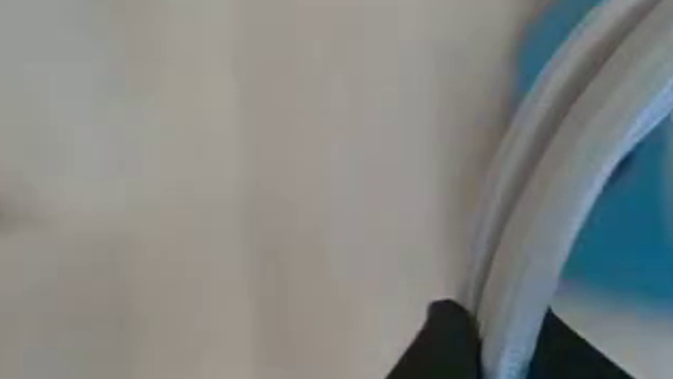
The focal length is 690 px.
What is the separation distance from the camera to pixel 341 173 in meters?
0.304

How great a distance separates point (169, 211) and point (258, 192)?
36mm

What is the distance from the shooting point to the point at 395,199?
0.310 meters

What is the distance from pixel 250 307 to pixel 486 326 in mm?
202

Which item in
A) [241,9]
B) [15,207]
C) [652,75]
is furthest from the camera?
[241,9]

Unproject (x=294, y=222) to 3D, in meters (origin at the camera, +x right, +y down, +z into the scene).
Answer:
(-0.017, 0.014, 0.295)

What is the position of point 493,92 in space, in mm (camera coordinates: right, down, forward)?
(77, -47, 333)

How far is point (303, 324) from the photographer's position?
0.949ft

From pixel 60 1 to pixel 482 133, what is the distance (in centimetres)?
18.5

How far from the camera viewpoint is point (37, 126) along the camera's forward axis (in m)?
0.271

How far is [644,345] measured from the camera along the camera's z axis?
1.118ft

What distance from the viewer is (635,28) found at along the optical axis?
0.095m

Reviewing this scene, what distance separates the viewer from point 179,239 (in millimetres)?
280

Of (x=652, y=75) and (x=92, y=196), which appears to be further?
(x=92, y=196)

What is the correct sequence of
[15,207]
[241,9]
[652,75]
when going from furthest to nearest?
[241,9], [15,207], [652,75]

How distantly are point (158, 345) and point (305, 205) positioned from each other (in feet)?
0.262

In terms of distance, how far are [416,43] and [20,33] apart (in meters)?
0.161

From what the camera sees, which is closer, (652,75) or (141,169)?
(652,75)

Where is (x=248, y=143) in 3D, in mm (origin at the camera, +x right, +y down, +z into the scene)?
(-35, -19, 294)

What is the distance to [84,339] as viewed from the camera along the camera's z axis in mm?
264

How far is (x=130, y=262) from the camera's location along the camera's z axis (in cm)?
27.3

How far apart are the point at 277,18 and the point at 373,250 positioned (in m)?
0.108

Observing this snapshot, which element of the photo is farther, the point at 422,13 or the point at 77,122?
the point at 422,13
